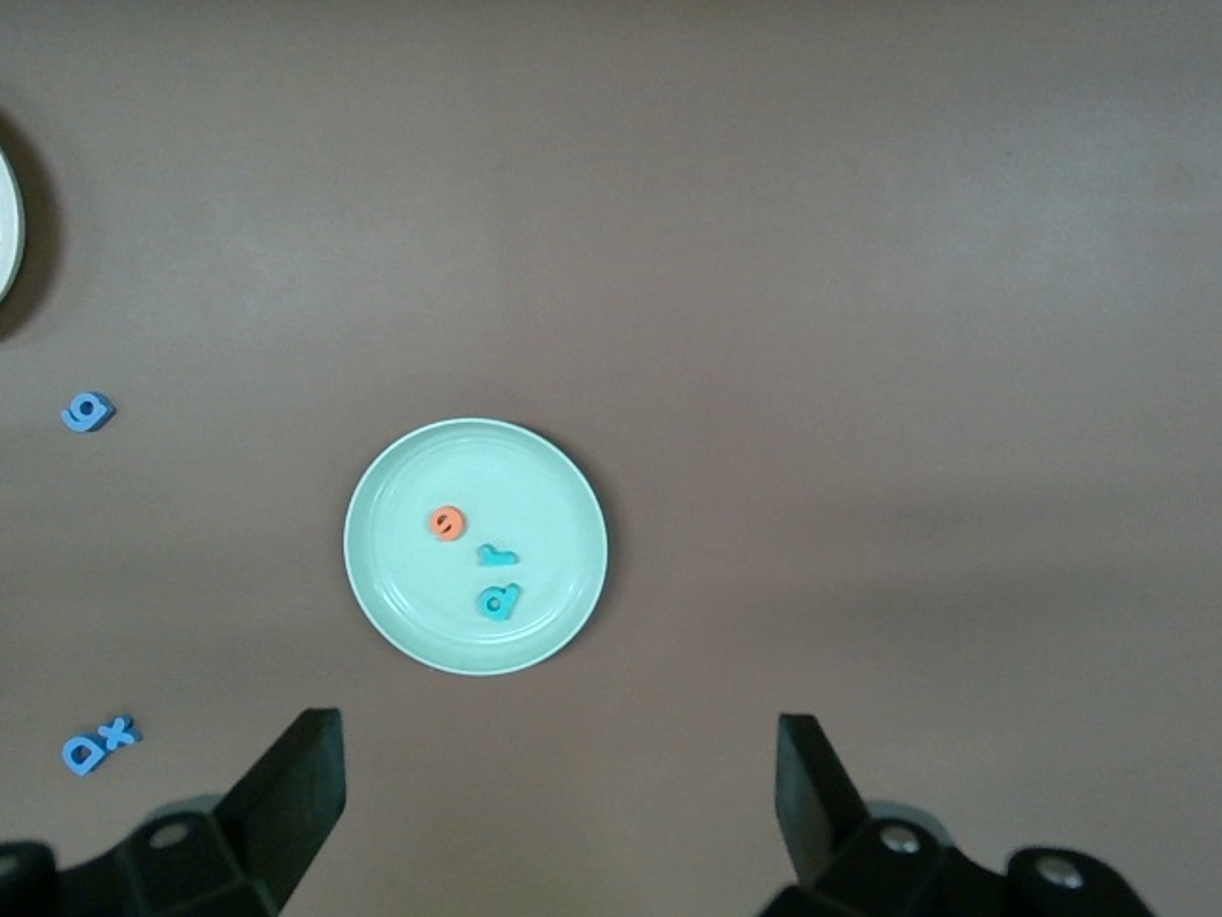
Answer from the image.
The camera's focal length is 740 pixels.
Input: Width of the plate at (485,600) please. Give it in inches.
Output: Around 7.8 in
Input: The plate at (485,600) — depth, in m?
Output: Around 0.576 m
